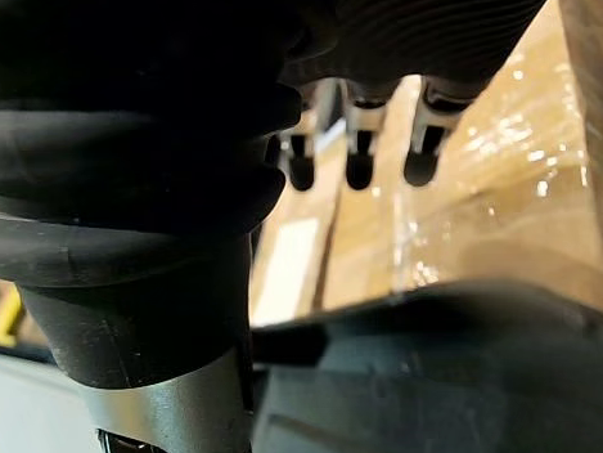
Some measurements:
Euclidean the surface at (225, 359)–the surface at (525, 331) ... 5 inches.
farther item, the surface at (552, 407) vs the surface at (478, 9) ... The surface at (552, 407).
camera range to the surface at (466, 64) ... 4 inches.
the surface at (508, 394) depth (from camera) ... 6 inches.
